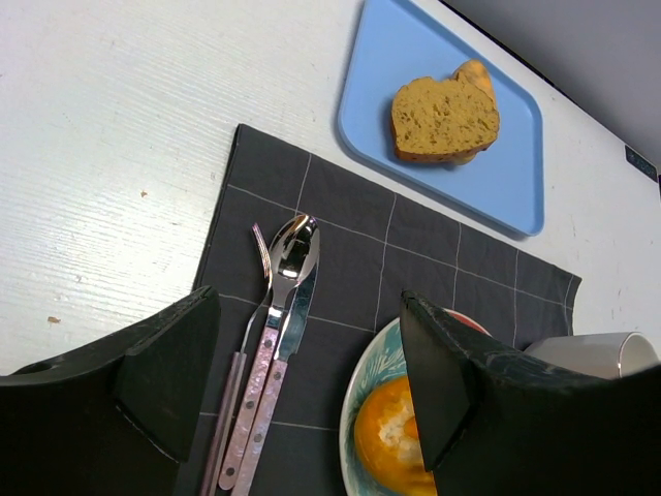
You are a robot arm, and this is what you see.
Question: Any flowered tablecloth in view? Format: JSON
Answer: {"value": false}

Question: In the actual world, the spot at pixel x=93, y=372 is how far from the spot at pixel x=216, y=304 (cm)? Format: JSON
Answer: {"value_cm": 7.4}

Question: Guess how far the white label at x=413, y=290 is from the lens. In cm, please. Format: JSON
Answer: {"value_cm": null}

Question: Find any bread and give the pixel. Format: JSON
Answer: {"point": [398, 439]}

